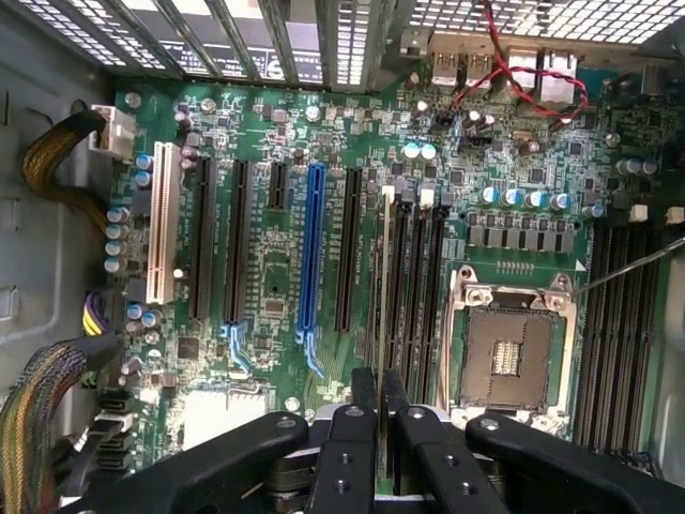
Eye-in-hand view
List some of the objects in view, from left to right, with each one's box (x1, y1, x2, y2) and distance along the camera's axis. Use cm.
1. multicolored cable bundle: [0, 342, 87, 514]; 15.9 cm
2. multicolored cable bundle: [22, 110, 107, 232]; 16.4 cm
3. multicolored cable bundle: [82, 292, 108, 336]; 19.9 cm
4. green motherboard: [117, 69, 681, 469]; 23.5 cm
5. white expansion slot: [147, 141, 181, 304]; 21.8 cm
6. black expansion slot: [188, 157, 217, 320]; 22.4 cm
7. black memory slot: [225, 160, 253, 324]; 22.6 cm
8. black expansion slot: [268, 163, 288, 210]; 22.4 cm
9. blue expansion slot: [296, 164, 326, 378]; 22.7 cm
10. black memory slot: [335, 167, 363, 332]; 22.7 cm
11. black memory slot: [386, 199, 412, 367]; 22.5 cm
12. black memory slot: [401, 208, 428, 402]; 23.4 cm
13. black expansion slot: [574, 224, 660, 452]; 24.0 cm

